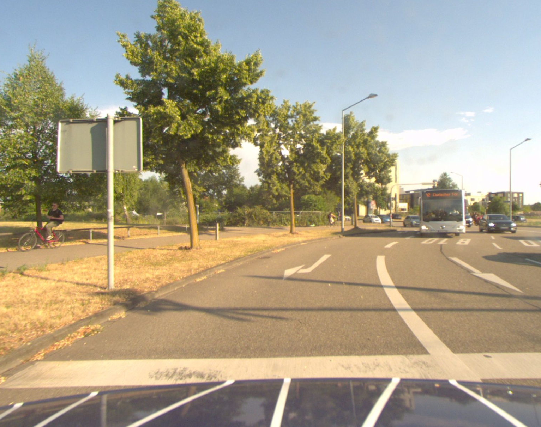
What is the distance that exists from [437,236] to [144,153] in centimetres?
1763

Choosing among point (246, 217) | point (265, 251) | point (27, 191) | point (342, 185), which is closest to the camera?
point (265, 251)

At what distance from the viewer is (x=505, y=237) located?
18.1 m

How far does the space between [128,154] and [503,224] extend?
26.0m

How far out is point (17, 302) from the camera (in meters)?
6.28

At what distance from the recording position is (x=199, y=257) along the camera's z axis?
456 inches

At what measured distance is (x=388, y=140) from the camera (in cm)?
2758

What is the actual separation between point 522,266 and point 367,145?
816 inches

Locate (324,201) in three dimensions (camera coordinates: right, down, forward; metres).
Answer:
(7.85, -1.68, 45.29)

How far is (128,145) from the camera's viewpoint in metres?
6.57

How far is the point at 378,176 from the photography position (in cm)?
3044

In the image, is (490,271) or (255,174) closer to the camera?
(490,271)

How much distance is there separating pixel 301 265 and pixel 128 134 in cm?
602

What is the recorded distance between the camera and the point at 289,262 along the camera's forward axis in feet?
34.6

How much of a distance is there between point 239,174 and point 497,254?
1955cm

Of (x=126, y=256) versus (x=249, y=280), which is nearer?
(x=249, y=280)

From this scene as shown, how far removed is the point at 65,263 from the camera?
31.7ft

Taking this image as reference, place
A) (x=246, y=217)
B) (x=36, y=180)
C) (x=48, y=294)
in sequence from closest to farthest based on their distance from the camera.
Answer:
(x=48, y=294), (x=36, y=180), (x=246, y=217)

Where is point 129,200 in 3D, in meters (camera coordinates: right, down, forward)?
(-17.72, -1.57, 41.85)

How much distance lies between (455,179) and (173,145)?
71848mm

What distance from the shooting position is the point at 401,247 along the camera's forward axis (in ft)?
46.2

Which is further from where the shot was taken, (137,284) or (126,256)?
(126,256)

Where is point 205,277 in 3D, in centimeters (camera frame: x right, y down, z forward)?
(-160, 160, 813)
